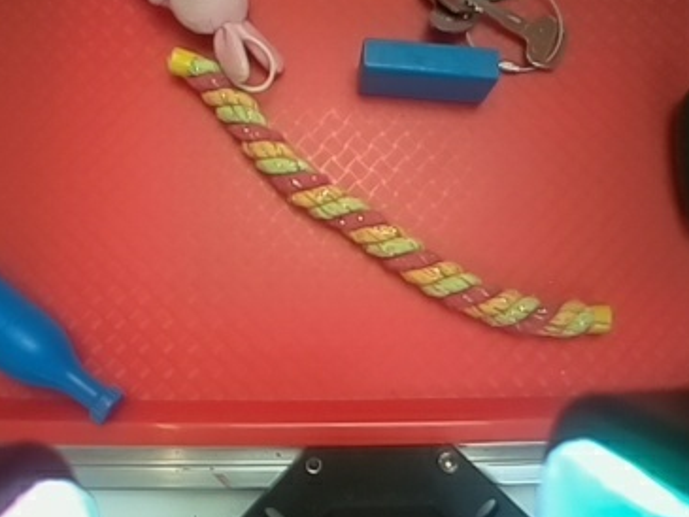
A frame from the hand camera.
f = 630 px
Please report the distance between the lens and the red tray at pixel (335, 406). I need it in centimetres. Don't guess: give 'unknown' if it isn't shown. ~29.1 cm
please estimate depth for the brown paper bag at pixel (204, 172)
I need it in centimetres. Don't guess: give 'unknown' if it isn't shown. unknown
How far does point (104, 348) lie from the point of view of this shot? I need it in centimetres. ~29.0 cm
Distance between point (59, 134) and point (151, 106) please
I need it in centimetres. ~4.8 cm
